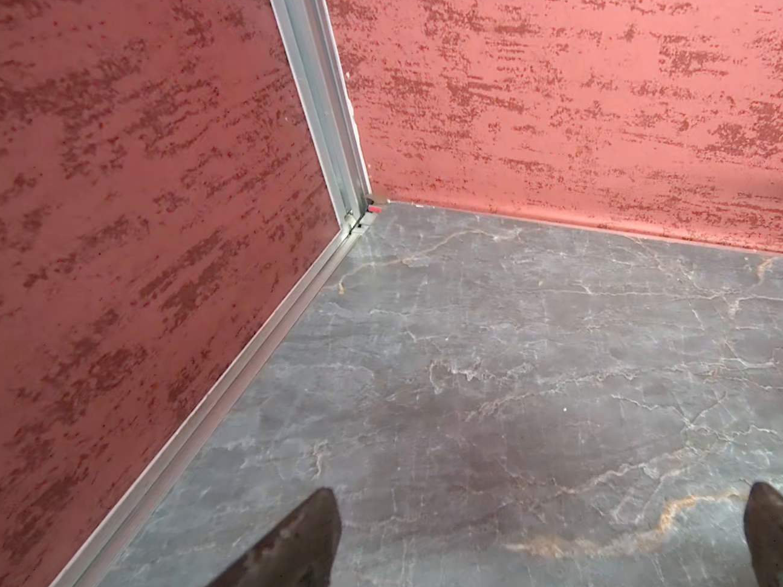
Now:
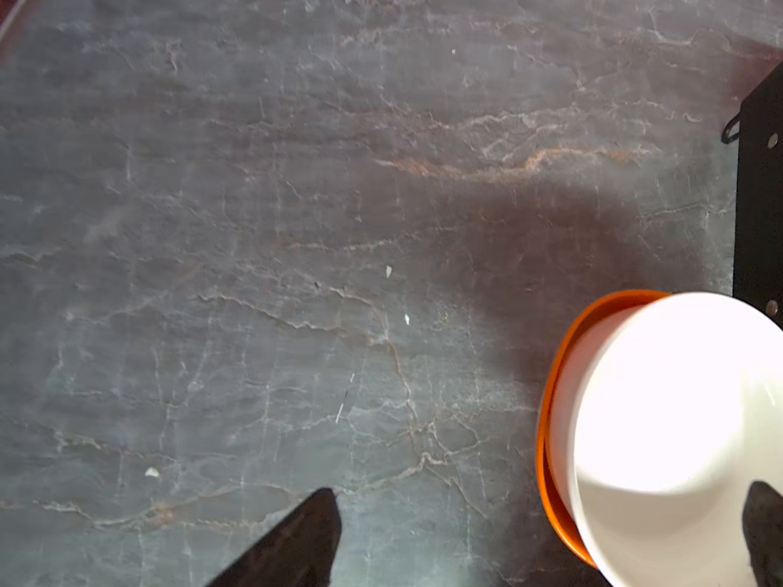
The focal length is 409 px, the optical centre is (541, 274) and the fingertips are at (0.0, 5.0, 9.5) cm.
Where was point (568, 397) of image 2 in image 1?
out of view
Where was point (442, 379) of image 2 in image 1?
out of view
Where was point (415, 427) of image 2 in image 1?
out of view
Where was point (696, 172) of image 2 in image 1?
out of view
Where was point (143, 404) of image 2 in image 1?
out of view
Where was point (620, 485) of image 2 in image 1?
out of view
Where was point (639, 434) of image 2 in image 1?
out of view
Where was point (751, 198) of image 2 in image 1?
out of view
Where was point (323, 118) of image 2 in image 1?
[451, 502]
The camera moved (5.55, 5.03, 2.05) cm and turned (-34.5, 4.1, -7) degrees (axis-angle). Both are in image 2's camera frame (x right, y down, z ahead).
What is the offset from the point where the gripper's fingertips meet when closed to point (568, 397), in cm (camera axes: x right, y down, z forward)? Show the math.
In image 1: out of view, so can't triangulate
Depth by eye ≈ 15.1 cm
Right of the camera ≈ 1.0 cm
Down from the camera ≈ 4.3 cm
From the fingertips = (right, down, depth) - fingertips = (1.0, 4.3, 15.1) - (0.0, 5.0, 9.5) = (1.0, -0.7, 5.6) cm
Between the fingers? no
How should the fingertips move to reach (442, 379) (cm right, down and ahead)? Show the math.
In image 1: out of view, so can't triangulate
Depth by eye ≈ 23.3 cm
Right of the camera ≈ -5.7 cm
Down from the camera ≈ 5.6 cm
From the fingertips = (right, down, depth) - fingertips = (-5.7, 5.6, 23.3) - (0.0, 5.0, 9.5) = (-5.7, 0.6, 13.8) cm
Between the fingers? no
